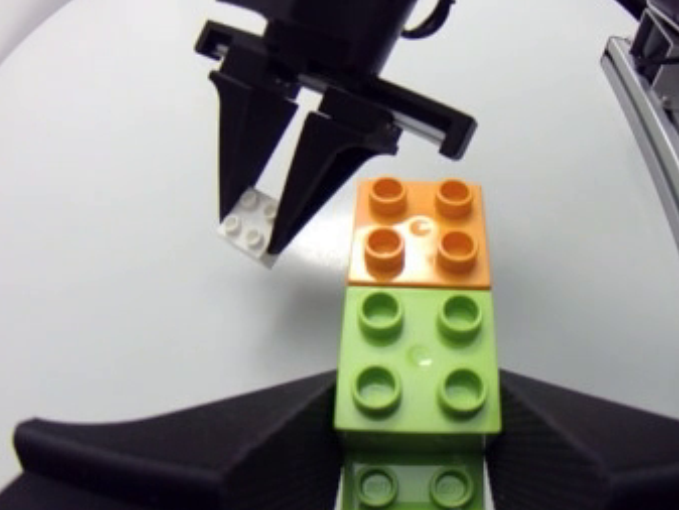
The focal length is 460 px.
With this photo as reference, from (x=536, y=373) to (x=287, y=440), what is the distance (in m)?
0.234

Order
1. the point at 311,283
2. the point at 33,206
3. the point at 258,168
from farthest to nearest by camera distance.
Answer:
1. the point at 33,206
2. the point at 311,283
3. the point at 258,168

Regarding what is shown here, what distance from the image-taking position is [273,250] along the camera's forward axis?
23.0 centimetres

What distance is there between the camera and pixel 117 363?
0.929 ft

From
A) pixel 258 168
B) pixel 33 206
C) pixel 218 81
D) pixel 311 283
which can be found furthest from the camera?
pixel 33 206

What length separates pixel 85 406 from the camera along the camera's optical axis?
26.9 centimetres

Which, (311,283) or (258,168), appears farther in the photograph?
(311,283)

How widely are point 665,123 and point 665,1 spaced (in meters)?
0.112

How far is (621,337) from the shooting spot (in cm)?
25.8

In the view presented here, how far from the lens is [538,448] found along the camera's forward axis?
0.057 metres

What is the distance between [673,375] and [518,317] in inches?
4.71

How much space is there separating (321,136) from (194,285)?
0.535ft

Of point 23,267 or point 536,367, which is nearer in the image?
point 536,367

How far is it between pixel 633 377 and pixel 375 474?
0.775ft

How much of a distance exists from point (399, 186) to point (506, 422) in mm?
64

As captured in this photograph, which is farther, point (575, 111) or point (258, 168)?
point (575, 111)

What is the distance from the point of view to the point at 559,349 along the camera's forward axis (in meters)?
0.260

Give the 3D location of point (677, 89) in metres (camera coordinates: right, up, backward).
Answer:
(0.302, 0.155, -0.314)

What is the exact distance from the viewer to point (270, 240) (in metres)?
0.227

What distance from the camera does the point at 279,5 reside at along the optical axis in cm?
14.2

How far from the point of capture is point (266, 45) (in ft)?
0.678

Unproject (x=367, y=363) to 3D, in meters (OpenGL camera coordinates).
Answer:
(0.005, -0.021, -0.086)

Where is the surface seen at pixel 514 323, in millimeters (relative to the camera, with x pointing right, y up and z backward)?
(110, -44, -273)
